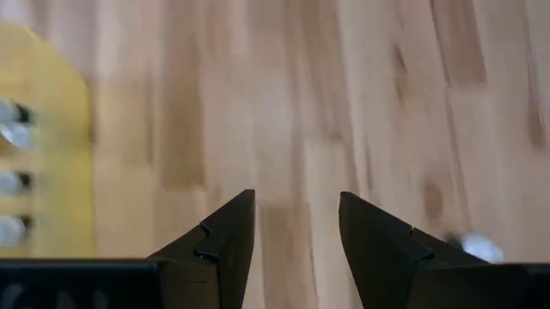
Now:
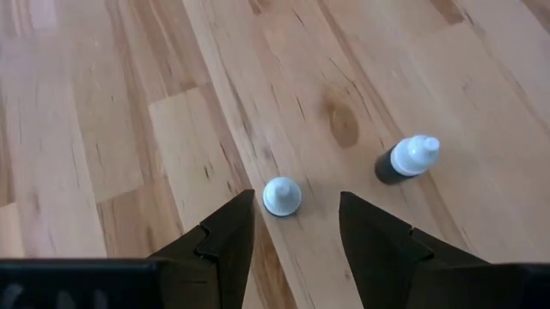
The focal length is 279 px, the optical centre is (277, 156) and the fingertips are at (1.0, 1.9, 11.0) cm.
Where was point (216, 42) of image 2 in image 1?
[363, 112]
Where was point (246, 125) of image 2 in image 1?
[369, 181]
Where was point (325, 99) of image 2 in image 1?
[427, 180]
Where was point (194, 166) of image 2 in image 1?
[328, 201]
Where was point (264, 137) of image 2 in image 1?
[379, 193]
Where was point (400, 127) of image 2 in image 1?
[471, 216]
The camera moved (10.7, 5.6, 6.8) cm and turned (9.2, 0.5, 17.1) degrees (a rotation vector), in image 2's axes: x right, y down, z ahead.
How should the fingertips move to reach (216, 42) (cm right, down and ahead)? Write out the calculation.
Match in image 1: (363, 112)
Lens distortion: small
With the camera's turn undone = (363, 112) rotated by (-9.2, -0.5, -17.1) degrees = (349, 134)
Disparity in x = 349 - 216 = 133 px
Pixels from centre = 349 - 277 = 72 px
Depth = (focal length * move right - pixels from centre * move ahead) / disparity = (279 * 10.7 - 72 * 6.8) / 133 = (2985.3 - 489.6) / 133 = 2495.7 / 133 = 18.8 cm
Right of the camera = (x - centre x) * depth / focal length = (216 - 277) * 18.8 / 279 = -4.1 cm
Down from the camera = (y - centre y) * depth / focal length = (42 - 156) * 18.8 / 279 = -7.7 cm
From the fingertips = (right, down, depth) - fingertips = (-4.1, -7.7, 18.8) - (1.0, 1.9, 11.0) = (-5.1, -9.6, 7.8) cm
Is that point where the fingertips would close? no
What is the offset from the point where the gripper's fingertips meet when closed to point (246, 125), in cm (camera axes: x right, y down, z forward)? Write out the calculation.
Match in image 1: (369, 181)
Lens distortion: small
With the camera's turn undone = (369, 181) rotated by (-9.2, -0.5, -17.1) degrees = (378, 198)
Disparity in x = 378 - 246 = 132 px
Pixels from centre = 378 - 277 = 101 px
Depth = (focal length * move right - pixels from centre * move ahead) / disparity = (279 * 10.7 - 101 * 6.8) / 132 = (2985.3 - 686.8) / 132 = 2298.5 / 132 = 17.4 cm
Right of the camera = (x - centre x) * depth / focal length = (246 - 277) * 17.4 / 279 = -1.9 cm
Down from the camera = (y - centre y) * depth / focal length = (125 - 156) * 17.4 / 279 = -1.9 cm
From the fingertips = (right, down, depth) - fingertips = (-1.9, -1.9, 17.4) - (1.0, 1.9, 11.0) = (-2.9, -3.8, 6.4) cm
Is that point where the fingertips would close? no
